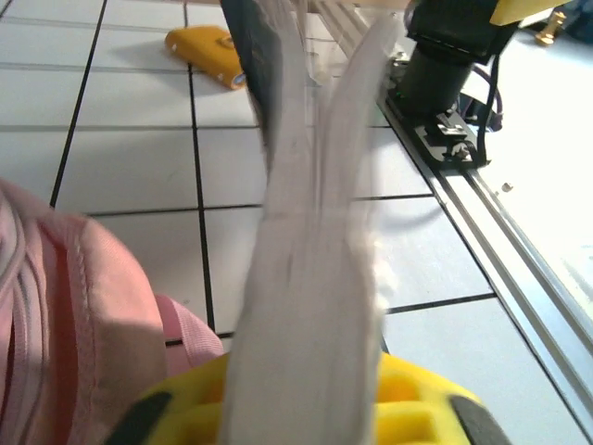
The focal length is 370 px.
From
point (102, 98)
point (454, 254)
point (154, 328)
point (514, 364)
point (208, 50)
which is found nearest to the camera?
point (154, 328)

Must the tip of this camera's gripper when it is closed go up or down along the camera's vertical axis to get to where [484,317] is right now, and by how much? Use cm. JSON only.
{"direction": "down", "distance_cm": 2.9}

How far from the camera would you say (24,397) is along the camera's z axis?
12.1 centimetres

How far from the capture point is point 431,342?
22.8 cm

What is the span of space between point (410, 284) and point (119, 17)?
0.466 meters

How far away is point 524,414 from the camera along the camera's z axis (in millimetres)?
207

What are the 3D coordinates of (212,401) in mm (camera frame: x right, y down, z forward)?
(-16, 34, 70)

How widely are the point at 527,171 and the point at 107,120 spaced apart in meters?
0.411

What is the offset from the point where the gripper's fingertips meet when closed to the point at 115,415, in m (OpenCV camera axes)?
(-0.063, 0.032, 0.031)

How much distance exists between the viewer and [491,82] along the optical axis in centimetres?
34.3

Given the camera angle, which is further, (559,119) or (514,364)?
(559,119)

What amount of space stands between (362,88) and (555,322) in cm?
25.6

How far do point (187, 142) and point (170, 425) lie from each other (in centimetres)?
28.9

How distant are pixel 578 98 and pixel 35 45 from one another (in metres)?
0.691

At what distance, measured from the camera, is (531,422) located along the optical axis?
205 millimetres

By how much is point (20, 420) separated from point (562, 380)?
0.908 feet

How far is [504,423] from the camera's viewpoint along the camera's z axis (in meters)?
0.202

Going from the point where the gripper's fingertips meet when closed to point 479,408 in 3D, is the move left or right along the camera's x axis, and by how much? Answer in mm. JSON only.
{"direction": "right", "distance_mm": 30}

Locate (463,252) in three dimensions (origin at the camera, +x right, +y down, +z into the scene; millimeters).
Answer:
(130, 22, 282)

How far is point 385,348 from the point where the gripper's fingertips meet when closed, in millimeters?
143

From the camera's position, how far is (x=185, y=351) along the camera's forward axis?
18.3 cm

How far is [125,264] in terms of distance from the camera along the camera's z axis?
0.557 feet

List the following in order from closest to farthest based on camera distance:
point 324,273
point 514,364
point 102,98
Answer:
point 324,273, point 514,364, point 102,98

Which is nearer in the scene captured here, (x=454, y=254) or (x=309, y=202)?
(x=309, y=202)

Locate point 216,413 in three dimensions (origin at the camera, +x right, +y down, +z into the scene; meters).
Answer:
(-0.013, 0.031, 0.059)

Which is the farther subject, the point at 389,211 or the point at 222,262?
the point at 389,211

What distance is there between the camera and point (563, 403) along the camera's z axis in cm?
21.5
